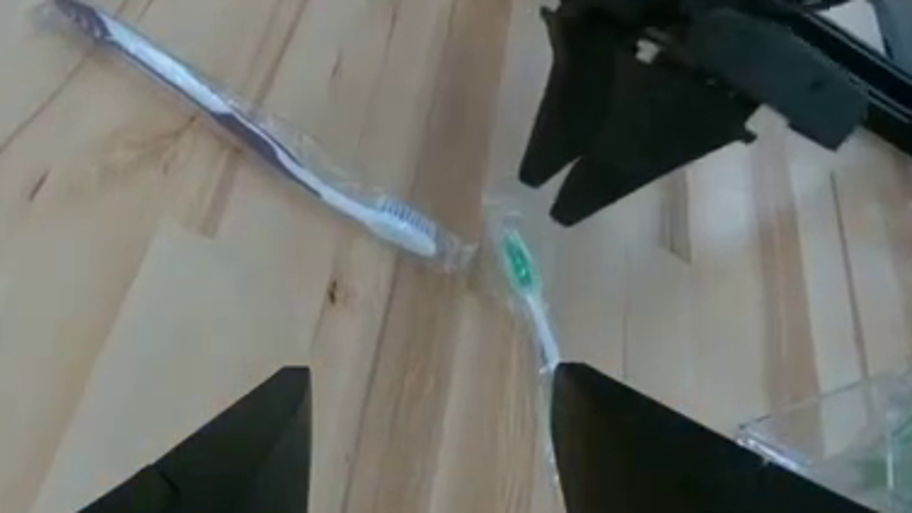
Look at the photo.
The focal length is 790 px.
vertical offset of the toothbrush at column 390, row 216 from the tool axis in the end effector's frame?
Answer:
4.5 centimeters down
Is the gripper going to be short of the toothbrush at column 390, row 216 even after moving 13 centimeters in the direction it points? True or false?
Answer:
true
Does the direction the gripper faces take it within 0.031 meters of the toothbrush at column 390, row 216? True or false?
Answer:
false
